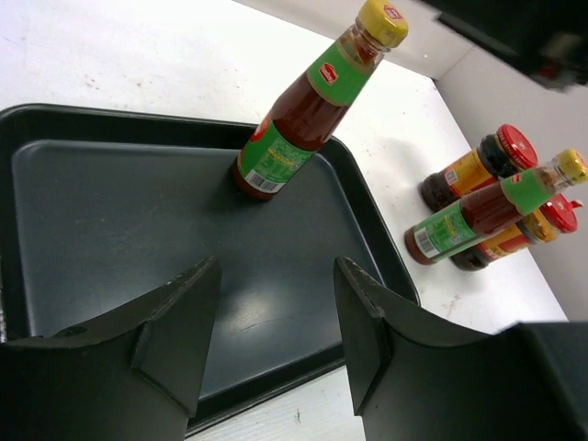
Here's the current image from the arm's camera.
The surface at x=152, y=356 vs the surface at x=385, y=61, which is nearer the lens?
The surface at x=152, y=356.
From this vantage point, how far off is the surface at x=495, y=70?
28.7 inches.
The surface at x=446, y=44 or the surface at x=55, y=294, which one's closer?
The surface at x=55, y=294.
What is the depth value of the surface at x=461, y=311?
17.3 inches.
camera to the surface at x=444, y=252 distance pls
16.1 inches.
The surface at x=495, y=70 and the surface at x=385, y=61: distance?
9.6 inches.
